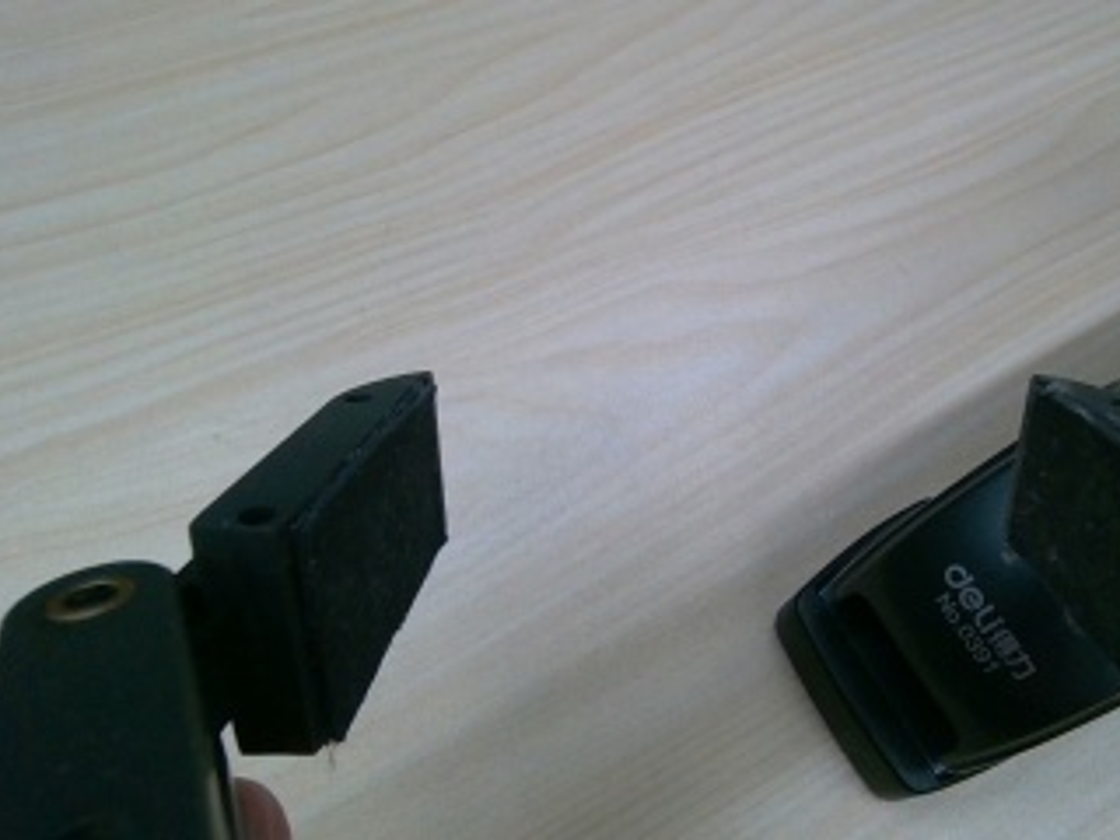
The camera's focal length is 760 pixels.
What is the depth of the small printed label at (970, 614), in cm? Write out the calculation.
Physical span ~ 2.0 cm
Endpoints: (943, 575), (1015, 678)
Span in the image = sqrt((1015 - 943)**2 + (678 - 575)**2) = 126 px
Depth = focal length * physical span / span in the image = 760 * 2.0 / 126 = 12.1 cm
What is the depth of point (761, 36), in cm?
26.3
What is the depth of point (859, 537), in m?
0.182
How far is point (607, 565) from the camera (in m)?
0.174
